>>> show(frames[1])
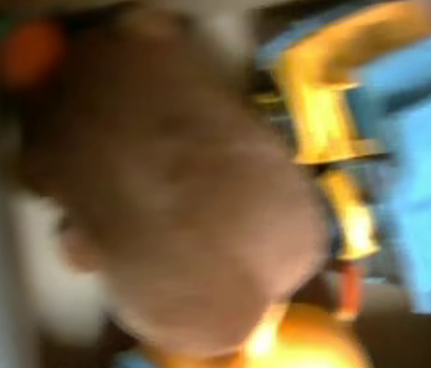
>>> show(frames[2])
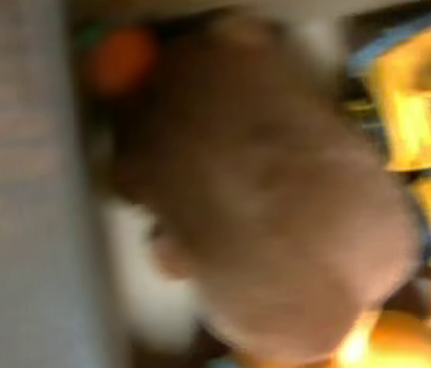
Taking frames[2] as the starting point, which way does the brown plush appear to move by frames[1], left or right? left
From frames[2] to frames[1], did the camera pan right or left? right
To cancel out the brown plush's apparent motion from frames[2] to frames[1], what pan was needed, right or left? left
